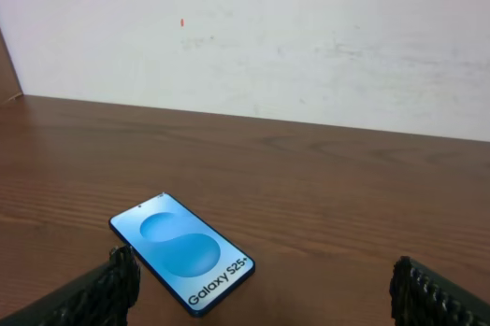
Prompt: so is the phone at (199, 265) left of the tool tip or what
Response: yes

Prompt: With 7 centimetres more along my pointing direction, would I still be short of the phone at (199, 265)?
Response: yes

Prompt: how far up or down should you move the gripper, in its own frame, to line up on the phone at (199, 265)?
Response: 13.6 centimetres down

